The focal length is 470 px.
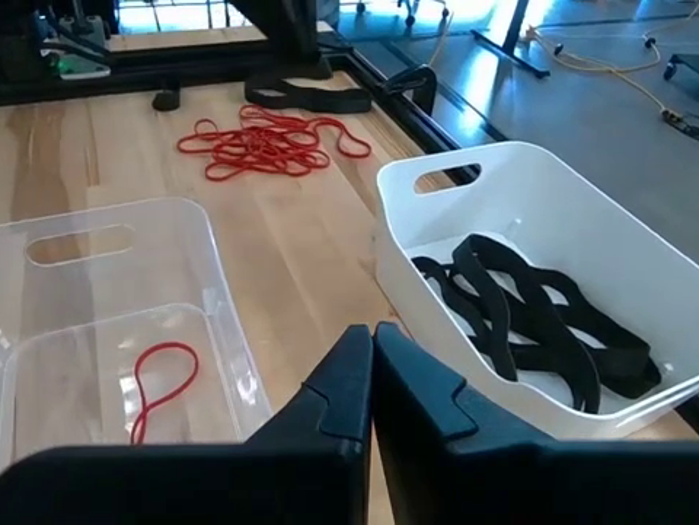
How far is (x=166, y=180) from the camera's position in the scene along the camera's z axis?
0.41 m

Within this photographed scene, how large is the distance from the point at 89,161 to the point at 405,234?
0.30m

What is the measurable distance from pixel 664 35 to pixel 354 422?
4.76m

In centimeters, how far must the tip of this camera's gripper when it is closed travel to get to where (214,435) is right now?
18.0

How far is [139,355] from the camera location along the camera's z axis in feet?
0.93

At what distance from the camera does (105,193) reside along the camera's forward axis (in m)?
0.39

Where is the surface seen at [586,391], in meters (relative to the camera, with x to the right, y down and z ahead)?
(0.136, 0.075, 0.277)

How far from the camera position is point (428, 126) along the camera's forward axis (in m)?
0.50

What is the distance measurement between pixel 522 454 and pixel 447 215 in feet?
1.10

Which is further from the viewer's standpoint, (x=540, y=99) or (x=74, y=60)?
(x=540, y=99)

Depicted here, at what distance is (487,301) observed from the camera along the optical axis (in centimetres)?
30.4

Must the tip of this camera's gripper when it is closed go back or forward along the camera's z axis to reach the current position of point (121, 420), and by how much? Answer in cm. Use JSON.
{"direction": "forward", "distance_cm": 14.3}

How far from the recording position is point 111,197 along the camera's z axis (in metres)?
0.39

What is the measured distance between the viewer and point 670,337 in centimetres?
28.6

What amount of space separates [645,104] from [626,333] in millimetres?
3122

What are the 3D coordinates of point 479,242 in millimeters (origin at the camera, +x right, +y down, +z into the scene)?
(92, -14, 338)

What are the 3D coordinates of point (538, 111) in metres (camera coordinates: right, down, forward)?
(1.039, -0.832, 2.652)

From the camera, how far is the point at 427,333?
0.29 metres

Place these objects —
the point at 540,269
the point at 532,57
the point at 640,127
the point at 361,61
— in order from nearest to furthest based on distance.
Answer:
1. the point at 540,269
2. the point at 361,61
3. the point at 640,127
4. the point at 532,57

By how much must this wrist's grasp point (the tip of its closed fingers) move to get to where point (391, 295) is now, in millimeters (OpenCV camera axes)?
(22, 3, 220)

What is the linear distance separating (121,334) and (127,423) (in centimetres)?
6.3

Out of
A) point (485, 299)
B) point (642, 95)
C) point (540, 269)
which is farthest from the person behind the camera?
point (642, 95)

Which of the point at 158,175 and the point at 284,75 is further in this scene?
the point at 284,75

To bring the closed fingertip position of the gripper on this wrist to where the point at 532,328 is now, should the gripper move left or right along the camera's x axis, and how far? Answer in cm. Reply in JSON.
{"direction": "right", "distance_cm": 10.8}

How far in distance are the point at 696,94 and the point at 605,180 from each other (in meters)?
1.45

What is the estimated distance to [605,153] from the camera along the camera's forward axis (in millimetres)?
2357

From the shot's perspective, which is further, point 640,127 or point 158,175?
point 640,127
